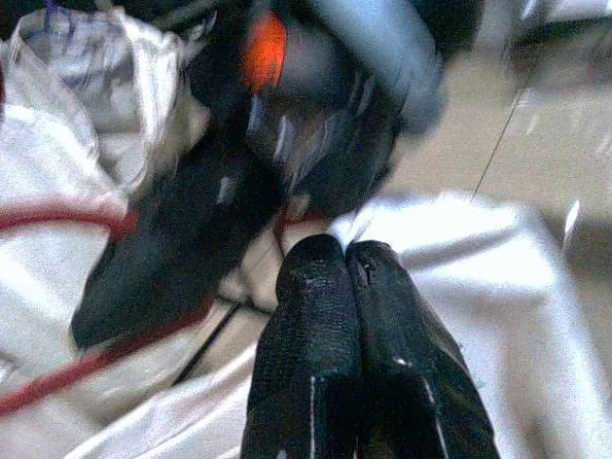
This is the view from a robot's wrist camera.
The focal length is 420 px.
Input: Depth to pixel (9, 136), please. [centimetres] Round it. Reply in plain English.
Output: The distance from the camera to pixel (9, 136) is 54 cm.
Input: From where this photo was taken, how far away is pixel (8, 296), in centimetres? Round it. Reply in plain English.
Output: The distance between the camera and pixel (8, 296) comes out to 63 cm.
Input: camera to pixel (354, 257) distance pls
[centimetres] Round it. Reply in plain English.
Output: From the lens, pixel (354, 257) is about 8 cm away.
